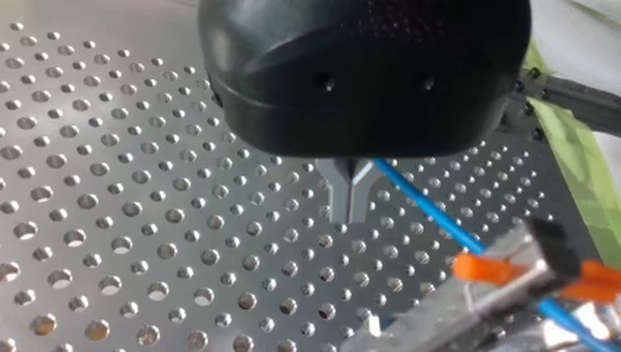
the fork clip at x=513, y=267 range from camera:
52 millimeters
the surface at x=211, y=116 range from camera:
270 millimeters
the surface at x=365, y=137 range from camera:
86 millimeters
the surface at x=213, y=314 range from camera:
201 millimeters
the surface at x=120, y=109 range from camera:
252 millimeters
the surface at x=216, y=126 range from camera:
266 millimeters
